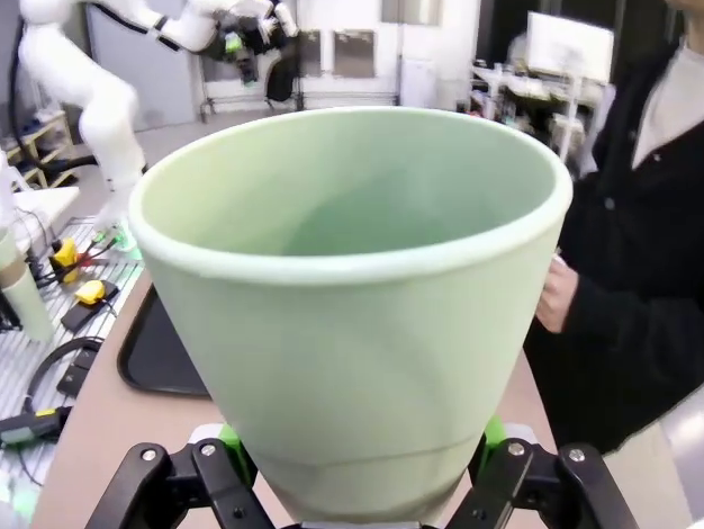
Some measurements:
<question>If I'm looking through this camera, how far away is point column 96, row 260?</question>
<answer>about 88.0 cm</answer>
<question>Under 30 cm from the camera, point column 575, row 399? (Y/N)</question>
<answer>N</answer>
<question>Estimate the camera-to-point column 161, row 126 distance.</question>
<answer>about 382.8 cm</answer>
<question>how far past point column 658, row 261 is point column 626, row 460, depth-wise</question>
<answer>about 77.2 cm</answer>
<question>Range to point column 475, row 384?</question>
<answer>about 6.8 cm</answer>
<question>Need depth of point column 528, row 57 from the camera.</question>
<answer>about 251.5 cm</answer>
